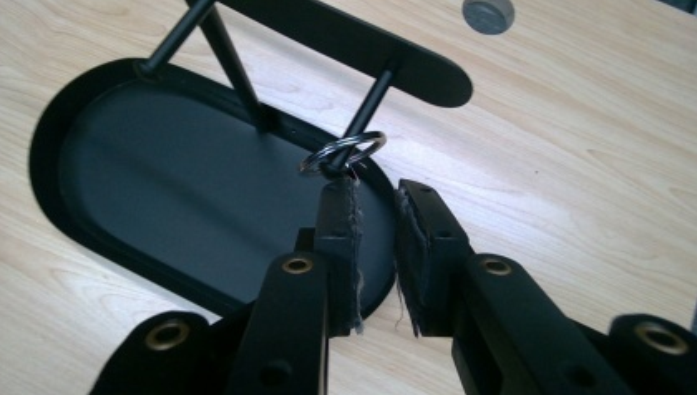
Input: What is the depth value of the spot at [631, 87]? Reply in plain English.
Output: Relative to the camera, the spot at [631, 87] sits at a depth of 32.9 centimeters.
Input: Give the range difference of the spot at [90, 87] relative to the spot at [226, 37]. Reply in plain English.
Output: Taking the spot at [226, 37] as the reference, the spot at [90, 87] is farther away by 10.5 centimeters.
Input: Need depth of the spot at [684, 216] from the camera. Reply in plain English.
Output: The spot at [684, 216] has a depth from the camera of 30.6 centimeters.
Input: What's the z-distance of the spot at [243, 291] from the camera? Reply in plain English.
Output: From the viewpoint of this photo, the spot at [243, 291] is 28.1 centimeters away.
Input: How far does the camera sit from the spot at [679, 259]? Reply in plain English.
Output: Along the camera's viewing axis, the spot at [679, 259] is 29.8 centimeters out.
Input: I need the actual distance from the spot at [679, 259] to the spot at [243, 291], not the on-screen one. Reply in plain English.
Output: The distance of the spot at [679, 259] from the spot at [243, 291] is about 35.7 centimeters.
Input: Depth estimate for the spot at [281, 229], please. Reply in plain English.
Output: Along the camera's viewing axis, the spot at [281, 229] is 29.1 centimeters out.
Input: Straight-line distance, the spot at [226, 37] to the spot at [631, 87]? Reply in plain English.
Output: The 3D distance between the spot at [226, 37] and the spot at [631, 87] comes to 35.2 centimeters.
